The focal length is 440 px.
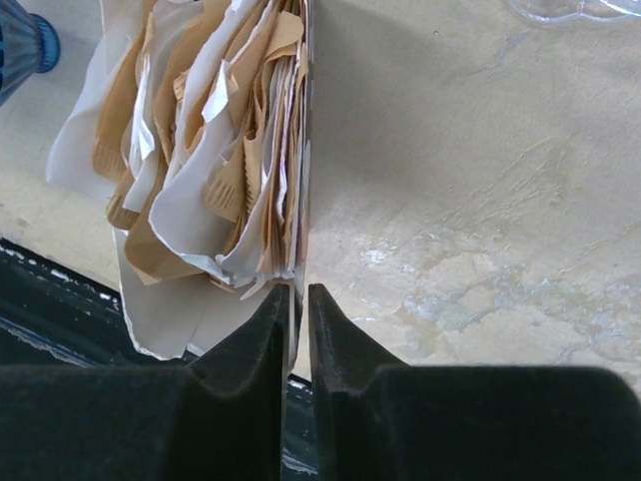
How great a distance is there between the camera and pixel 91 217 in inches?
11.02

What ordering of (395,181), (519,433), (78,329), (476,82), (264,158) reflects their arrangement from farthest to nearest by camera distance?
(78,329) > (395,181) > (476,82) > (264,158) > (519,433)

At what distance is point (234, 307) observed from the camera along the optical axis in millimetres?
163

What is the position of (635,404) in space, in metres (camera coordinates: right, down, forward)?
(0.024, 0.012, 0.033)

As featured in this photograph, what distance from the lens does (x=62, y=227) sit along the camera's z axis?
28.6 cm

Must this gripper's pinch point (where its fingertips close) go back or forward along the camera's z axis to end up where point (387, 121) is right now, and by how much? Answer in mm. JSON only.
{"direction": "forward", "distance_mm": 87}

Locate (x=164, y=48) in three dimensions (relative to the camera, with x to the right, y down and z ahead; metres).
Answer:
(-0.039, -0.048, 0.107)

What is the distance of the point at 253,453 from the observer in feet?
0.20

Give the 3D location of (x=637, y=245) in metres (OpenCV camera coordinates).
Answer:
(0.171, 0.002, 0.240)

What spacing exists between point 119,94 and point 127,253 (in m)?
0.04

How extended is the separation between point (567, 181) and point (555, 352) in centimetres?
10.5

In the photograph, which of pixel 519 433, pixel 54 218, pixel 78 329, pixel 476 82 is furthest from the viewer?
pixel 78 329

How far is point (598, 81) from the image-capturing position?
217mm

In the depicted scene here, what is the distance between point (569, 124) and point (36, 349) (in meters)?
0.38

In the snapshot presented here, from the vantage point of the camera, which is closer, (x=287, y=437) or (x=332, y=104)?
(x=332, y=104)

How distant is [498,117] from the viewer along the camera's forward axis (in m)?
0.23

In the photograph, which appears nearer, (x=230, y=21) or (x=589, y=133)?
(x=230, y=21)

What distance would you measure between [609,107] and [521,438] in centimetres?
24.2

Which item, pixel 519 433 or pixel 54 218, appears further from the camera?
pixel 54 218

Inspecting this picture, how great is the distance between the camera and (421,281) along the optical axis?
264mm

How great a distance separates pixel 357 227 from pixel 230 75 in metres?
0.17

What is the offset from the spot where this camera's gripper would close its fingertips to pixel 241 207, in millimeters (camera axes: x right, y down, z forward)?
(-12, -26, -42)

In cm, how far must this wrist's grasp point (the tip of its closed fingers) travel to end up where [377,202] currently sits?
11.7

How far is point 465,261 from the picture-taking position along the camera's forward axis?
10.08 inches

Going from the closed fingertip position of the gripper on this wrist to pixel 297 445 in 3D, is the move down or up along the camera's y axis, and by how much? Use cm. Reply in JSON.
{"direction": "down", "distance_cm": 13.2}

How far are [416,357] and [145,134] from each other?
23.1 centimetres

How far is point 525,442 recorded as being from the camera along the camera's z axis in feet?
0.10
